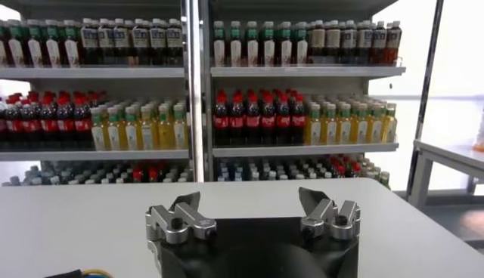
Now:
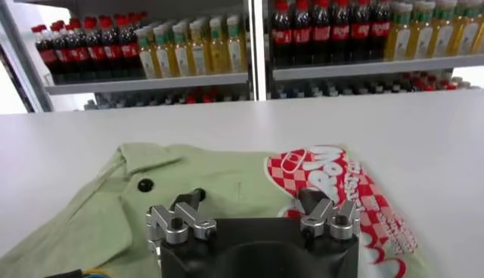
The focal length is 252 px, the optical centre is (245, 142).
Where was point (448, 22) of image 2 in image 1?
[347, 119]
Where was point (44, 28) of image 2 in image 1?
[0, 100]
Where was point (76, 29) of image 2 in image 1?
[33, 103]
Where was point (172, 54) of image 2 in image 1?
[122, 130]
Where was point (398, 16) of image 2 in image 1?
[311, 112]
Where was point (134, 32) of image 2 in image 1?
[90, 109]
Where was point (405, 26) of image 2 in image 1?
[317, 119]
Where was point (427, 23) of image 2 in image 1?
[332, 119]
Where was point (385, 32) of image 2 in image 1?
[302, 123]
